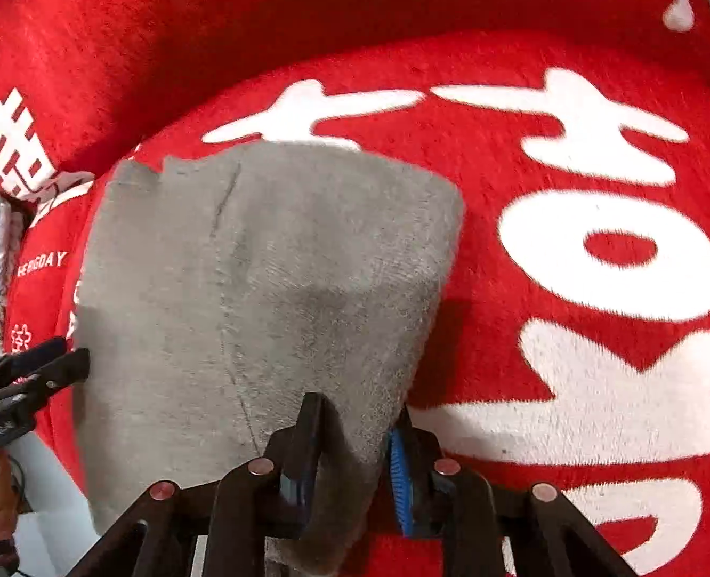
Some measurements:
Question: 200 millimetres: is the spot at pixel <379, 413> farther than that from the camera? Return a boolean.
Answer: false

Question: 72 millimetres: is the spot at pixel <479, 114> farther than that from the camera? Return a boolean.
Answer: true

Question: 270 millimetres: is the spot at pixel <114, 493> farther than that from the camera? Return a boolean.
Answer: false

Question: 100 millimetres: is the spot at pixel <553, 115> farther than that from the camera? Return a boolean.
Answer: true

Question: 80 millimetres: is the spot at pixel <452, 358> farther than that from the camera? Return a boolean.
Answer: true

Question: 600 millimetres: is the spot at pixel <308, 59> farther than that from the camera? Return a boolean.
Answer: false

